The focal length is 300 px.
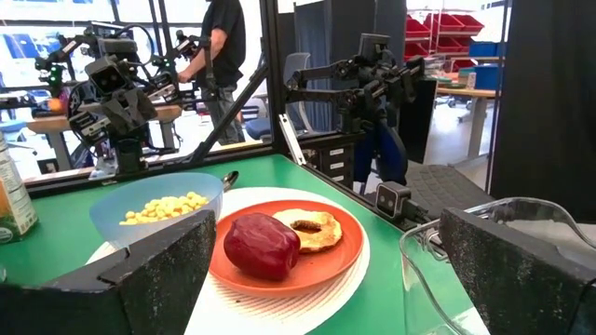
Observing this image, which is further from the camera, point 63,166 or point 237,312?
point 63,166

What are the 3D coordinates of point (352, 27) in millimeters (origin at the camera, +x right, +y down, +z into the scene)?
(540, -1498, 3141)

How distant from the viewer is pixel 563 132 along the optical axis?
156.7cm

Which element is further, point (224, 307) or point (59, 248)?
point (59, 248)

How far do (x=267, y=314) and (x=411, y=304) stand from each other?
142mm

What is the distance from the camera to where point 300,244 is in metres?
0.34

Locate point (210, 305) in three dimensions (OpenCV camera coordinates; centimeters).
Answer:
(-9.3, 14.0, 31.1)

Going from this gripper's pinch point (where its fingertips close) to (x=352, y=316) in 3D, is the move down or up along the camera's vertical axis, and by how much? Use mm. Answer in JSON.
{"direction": "down", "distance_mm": 129}

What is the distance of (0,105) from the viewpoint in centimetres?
291.0

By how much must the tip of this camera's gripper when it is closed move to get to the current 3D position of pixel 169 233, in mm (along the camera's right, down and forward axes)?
(-47, -2, -26)

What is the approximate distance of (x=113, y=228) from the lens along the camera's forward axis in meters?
0.35

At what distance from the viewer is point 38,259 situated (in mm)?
408

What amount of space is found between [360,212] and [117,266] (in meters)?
0.46

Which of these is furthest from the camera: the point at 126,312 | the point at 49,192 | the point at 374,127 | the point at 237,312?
the point at 374,127

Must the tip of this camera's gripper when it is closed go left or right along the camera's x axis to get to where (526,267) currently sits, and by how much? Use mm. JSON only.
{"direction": "right", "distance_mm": 43}

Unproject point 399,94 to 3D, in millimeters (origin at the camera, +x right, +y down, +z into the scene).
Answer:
(299, -229, 907)

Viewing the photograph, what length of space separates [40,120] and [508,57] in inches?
100.33

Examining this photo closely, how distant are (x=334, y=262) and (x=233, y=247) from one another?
12.2cm

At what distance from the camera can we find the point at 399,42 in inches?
115.30

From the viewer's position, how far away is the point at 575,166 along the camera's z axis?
1.57 metres

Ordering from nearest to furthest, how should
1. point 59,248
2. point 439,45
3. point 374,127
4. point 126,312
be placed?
point 126,312
point 59,248
point 374,127
point 439,45

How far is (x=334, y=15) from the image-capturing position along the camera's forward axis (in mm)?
3110

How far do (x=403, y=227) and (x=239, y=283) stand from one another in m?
0.25

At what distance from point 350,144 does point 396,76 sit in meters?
0.24

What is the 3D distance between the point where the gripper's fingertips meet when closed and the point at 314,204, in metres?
0.35

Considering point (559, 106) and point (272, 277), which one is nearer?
point (272, 277)

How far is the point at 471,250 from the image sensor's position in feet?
0.29
